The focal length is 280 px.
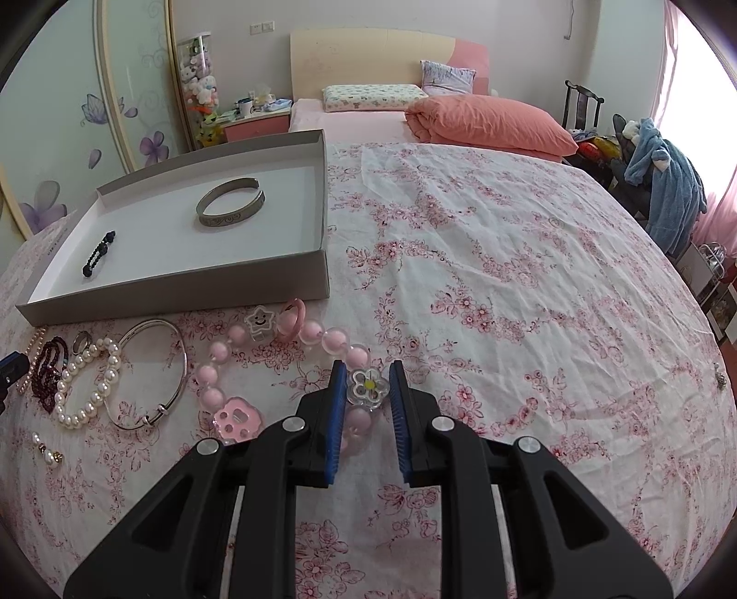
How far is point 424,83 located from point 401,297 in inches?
83.51

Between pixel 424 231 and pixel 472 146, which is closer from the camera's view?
pixel 424 231

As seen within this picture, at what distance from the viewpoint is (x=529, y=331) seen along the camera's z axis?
144 mm

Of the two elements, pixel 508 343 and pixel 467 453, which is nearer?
pixel 467 453

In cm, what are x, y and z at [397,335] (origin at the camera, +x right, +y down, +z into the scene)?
(1.5, 1.8, 14.3)

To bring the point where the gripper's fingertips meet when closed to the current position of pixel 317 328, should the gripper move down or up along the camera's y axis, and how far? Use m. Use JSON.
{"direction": "up", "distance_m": 0.022}

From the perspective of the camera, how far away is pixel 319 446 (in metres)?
0.070

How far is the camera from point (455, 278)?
169 millimetres

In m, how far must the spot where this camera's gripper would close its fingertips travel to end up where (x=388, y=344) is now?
0.020

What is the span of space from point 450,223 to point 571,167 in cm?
34.8

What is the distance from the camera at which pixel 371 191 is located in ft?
0.763

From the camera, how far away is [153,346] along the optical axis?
0.434 feet

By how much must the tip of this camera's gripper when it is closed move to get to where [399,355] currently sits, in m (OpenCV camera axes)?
(0.014, -0.009, 0.007)

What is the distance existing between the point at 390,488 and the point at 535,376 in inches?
3.63

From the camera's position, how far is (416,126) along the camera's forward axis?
1.139 m

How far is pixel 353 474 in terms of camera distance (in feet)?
0.327

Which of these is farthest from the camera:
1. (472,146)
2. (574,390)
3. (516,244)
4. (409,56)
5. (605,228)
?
(409,56)

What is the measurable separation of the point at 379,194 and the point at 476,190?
0.097 metres

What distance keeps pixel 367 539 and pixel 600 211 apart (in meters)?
0.396

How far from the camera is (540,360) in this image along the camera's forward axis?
0.132m

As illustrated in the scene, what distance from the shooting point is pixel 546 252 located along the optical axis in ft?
0.624

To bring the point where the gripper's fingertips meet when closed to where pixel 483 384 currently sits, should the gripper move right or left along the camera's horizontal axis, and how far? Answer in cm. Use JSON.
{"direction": "right", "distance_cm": 5.5}

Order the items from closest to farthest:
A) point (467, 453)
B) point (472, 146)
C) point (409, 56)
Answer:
point (467, 453)
point (472, 146)
point (409, 56)

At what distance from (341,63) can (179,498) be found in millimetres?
2200

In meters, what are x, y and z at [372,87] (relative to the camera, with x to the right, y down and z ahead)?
(0.029, -1.396, 1.496)

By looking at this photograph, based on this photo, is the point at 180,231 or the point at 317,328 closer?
the point at 317,328

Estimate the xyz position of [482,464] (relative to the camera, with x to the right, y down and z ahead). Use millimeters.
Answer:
(29, 41, 58)
